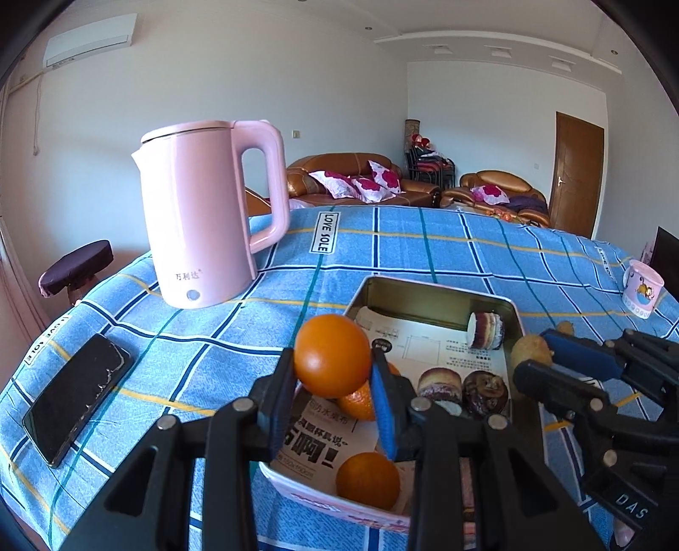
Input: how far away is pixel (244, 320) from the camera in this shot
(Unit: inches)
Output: 10.1 in.
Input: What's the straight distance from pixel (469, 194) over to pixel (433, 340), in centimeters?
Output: roughly 336.2 cm
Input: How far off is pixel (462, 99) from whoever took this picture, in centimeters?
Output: Somewhere near 289.3 cm.
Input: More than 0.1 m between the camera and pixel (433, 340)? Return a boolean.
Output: True
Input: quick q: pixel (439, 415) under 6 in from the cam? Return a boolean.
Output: True
